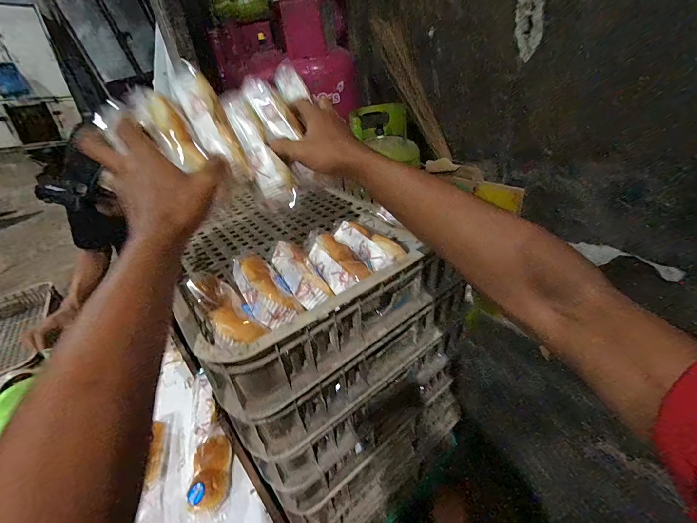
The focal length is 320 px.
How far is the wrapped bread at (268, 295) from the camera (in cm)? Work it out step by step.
Endpoints: (236, 258), (286, 323)
Actual size ≈ 10.1 cm
Apparent size = √((286 − 236)² + (323 − 258)²) = 82 px
Distance = focal length × actual size ÷ apparent size = 320 × 10.1 ÷ 82 = 39.4 cm
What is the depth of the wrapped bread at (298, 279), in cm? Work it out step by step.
Endpoints: (276, 243), (320, 304)
Actual size ≈ 9.7 cm
Apparent size = √((320 − 276)² + (304 − 243)²) = 75 px
Distance = focal length × actual size ÷ apparent size = 320 × 9.7 ÷ 75 = 41.4 cm
